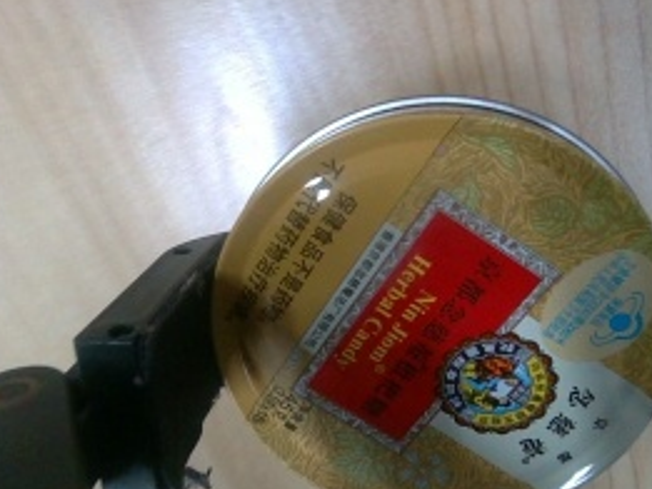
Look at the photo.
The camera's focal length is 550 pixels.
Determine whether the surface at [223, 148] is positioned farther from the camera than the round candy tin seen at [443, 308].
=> Yes.
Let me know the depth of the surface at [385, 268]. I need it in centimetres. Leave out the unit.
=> 7.5
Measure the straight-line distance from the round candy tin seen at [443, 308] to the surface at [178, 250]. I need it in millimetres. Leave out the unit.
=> 46
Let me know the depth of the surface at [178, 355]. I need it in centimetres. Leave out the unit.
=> 7.7
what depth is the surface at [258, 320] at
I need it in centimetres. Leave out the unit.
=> 8.2
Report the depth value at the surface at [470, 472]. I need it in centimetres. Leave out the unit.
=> 8.1
